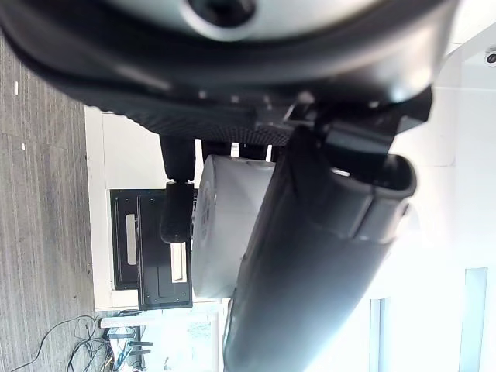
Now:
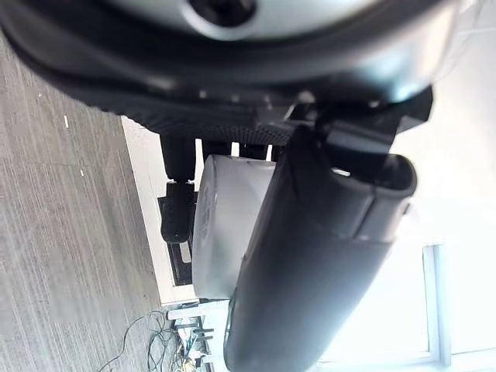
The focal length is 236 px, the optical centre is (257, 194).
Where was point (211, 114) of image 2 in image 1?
on the gripper
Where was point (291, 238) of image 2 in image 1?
on the gripper
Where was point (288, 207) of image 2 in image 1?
on the gripper
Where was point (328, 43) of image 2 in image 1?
on the gripper
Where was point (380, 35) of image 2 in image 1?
on the gripper
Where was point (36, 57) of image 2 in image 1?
on the gripper
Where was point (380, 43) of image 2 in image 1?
on the gripper
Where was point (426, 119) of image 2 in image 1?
on the gripper
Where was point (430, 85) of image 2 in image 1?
on the gripper
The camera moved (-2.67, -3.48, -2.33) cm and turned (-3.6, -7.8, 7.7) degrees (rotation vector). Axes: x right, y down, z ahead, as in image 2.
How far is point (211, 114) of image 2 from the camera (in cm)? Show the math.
Match in image 1: it moves with the camera, so can't triangulate
Estimated depth ~ 5.5 cm
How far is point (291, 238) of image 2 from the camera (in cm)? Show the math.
Match in image 1: it moves with the camera, so can't triangulate
Estimated depth ~ 5.7 cm
